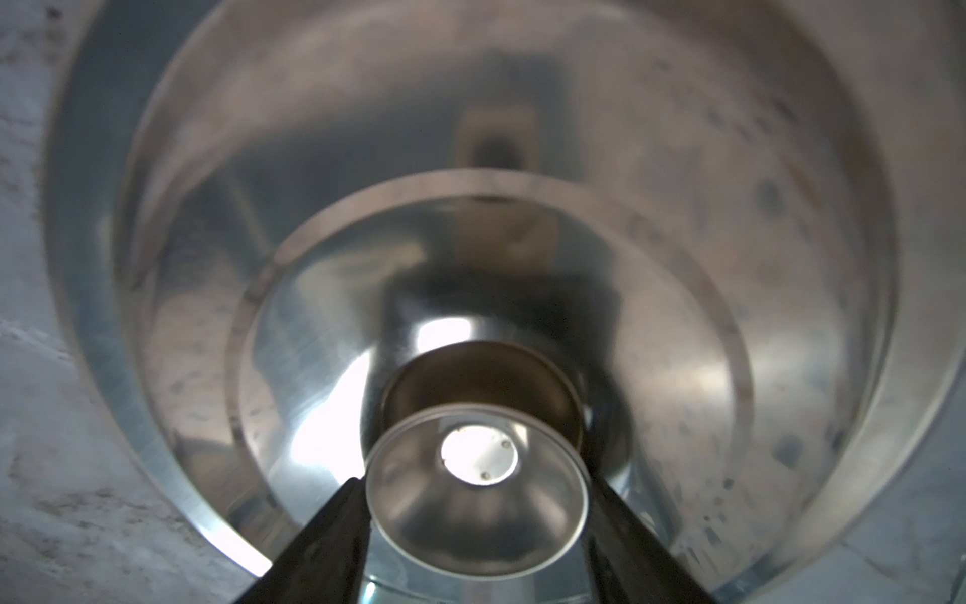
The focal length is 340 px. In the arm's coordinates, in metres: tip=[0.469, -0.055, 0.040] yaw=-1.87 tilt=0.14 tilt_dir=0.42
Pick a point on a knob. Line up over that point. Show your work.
Knob: at (476, 517)
Spot straight below the gripper: (478, 487)
Error right in the image ≈ -0.001 m
Error up in the image ≈ -0.008 m
Image right, in the arm's axes = (cos(yaw), sin(yaw)) = (cos(-1.87), sin(-1.87)) = (-0.295, -0.956)
Image up, in the arm's axes = (-sin(yaw), cos(yaw)) = (0.956, -0.295)
Move = error right × image right + error up × image up = -0.001 × (-0.295, -0.956) + (-0.008) × (0.956, -0.295) = (-0.007, 0.003) m
New position = tip + move = (0.469, -0.055) + (-0.007, 0.003) = (0.462, -0.052) m
Distance to move = √((-0.007)² + 0.003²) = 0.008 m
Lined up before the move (within 0.02 m)? 0.008 < 0.02, so yes
